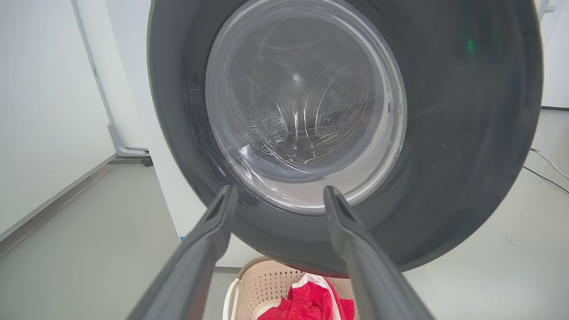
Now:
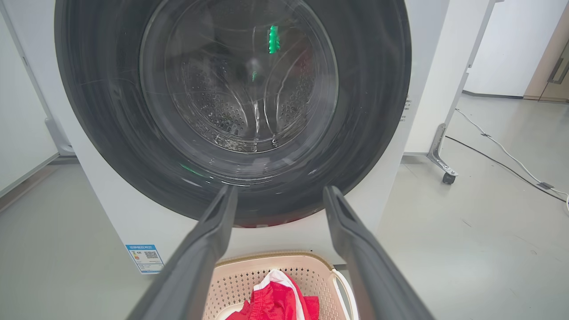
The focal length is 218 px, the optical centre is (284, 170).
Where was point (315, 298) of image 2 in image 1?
[351, 301]
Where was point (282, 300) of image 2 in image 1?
[319, 300]
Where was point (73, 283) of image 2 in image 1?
[132, 268]
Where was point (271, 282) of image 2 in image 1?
[308, 281]
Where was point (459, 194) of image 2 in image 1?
[502, 210]
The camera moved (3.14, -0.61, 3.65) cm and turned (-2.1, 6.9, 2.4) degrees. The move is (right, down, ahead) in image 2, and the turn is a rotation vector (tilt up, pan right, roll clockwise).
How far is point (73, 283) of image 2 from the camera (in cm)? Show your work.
Same point in image 1: (132, 268)
Lens distortion: too large to triangulate
Depth ≈ 43.6 cm
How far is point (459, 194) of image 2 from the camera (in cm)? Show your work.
Same point in image 1: (502, 210)
Lens distortion: too large to triangulate
Depth ≈ 84.6 cm
